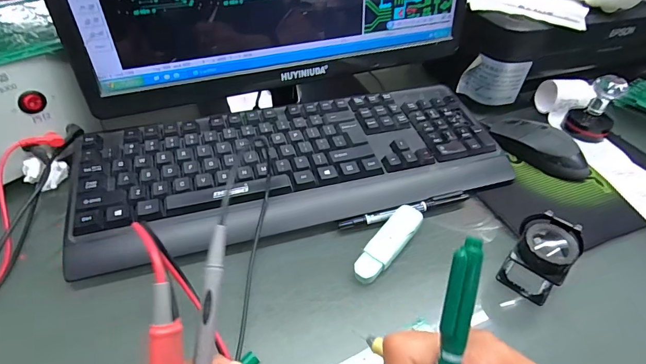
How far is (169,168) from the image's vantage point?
360 millimetres

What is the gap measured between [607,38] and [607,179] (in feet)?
0.675

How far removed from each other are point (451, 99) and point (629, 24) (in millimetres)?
261

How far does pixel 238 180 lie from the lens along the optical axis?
357 millimetres

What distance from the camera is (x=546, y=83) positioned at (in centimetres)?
51.9

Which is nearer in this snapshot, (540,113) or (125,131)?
(125,131)

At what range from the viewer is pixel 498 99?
1.673 feet

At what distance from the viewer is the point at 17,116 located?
1.148ft

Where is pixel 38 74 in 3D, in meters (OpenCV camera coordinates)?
(-0.264, -0.099, 0.346)

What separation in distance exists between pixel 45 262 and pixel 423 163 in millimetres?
370

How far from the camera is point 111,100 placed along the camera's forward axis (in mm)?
371

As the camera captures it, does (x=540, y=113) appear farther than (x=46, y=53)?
Yes

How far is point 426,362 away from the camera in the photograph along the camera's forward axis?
0.167 m

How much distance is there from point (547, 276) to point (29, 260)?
0.430m

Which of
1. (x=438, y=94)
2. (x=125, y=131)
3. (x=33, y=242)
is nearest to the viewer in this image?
(x=33, y=242)

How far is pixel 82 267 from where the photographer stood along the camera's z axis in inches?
12.16

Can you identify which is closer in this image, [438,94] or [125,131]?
[125,131]

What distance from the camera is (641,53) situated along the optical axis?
0.573 m

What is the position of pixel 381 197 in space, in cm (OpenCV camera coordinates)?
(5.9, 1.6, 37.7)

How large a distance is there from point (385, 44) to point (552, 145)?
22.8cm

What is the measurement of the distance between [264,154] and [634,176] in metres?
0.421

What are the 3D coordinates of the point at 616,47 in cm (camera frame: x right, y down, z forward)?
(41.4, -18.9, 53.1)

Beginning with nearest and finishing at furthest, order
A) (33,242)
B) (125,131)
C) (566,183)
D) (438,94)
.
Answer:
(33,242), (125,131), (566,183), (438,94)
